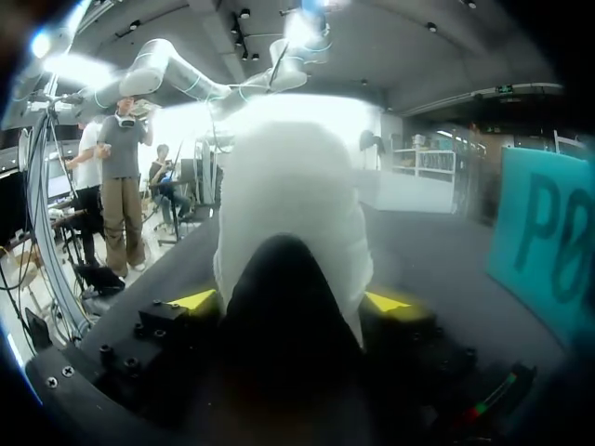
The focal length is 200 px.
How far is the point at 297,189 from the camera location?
0.236 feet

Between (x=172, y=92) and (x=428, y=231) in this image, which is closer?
(x=428, y=231)

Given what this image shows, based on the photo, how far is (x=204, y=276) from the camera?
172 millimetres

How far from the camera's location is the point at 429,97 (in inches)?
107.95

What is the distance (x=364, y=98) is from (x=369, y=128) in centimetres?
86.0

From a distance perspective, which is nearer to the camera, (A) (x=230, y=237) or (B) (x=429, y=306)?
(A) (x=230, y=237)

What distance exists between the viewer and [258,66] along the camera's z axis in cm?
324.0

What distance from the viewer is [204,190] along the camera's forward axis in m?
2.091

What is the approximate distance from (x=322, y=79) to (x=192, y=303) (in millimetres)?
5225

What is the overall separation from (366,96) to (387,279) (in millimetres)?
5478

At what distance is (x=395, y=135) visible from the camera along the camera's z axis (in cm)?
443.8

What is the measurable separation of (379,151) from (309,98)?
226.9 centimetres

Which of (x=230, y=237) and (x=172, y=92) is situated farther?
(x=172, y=92)

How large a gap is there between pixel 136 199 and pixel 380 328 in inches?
75.98

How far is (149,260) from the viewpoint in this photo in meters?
1.654

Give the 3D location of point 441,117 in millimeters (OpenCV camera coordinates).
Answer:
(3650, -2629, 3170)

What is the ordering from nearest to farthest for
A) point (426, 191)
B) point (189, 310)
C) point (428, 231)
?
point (189, 310) < point (428, 231) < point (426, 191)

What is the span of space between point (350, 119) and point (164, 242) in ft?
15.689

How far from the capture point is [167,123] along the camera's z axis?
11.161 feet

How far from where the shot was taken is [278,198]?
0.239 ft

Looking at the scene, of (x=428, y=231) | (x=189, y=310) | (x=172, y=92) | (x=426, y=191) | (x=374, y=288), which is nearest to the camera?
(x=189, y=310)

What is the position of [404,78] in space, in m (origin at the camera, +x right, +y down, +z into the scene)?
(2.379, -3.076, 2.707)

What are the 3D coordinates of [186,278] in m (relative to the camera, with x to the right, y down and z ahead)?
(-0.101, 0.051, 0.165)
